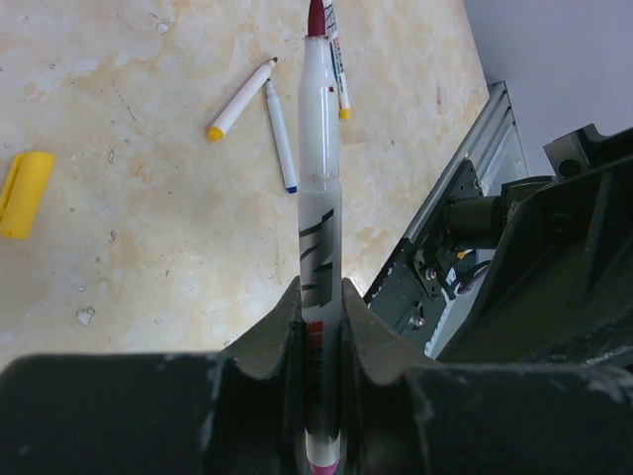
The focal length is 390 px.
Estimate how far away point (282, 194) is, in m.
0.296
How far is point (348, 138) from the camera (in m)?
0.353
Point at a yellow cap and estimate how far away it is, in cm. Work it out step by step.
Pixel: (32, 167)
Edge pixels: (7, 236), (36, 152)
Size in the image = √((36 − 7)² + (236 − 152)²) = 89 px
Real size ≈ 4.0 cm
Depth = focal length × real size / size in the image = 390 × 4.0 / 89 = 17.5 cm
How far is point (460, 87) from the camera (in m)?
0.522
